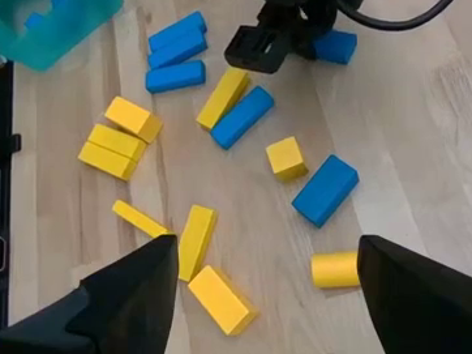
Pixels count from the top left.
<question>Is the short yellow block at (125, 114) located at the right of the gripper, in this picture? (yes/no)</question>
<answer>No.</answer>
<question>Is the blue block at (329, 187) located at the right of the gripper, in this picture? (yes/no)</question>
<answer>Yes.</answer>
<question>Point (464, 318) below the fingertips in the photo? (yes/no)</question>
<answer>Yes.</answer>
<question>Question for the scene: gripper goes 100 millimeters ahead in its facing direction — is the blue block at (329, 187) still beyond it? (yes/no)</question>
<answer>Yes.</answer>
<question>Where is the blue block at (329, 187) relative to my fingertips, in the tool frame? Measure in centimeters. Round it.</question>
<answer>right: 7 / down: 9 / forward: 26</answer>
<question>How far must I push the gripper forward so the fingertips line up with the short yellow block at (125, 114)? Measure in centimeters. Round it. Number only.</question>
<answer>39</answer>
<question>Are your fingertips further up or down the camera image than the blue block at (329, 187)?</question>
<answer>Down.</answer>
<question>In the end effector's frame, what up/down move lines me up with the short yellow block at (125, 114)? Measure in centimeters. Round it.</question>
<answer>down: 5</answer>
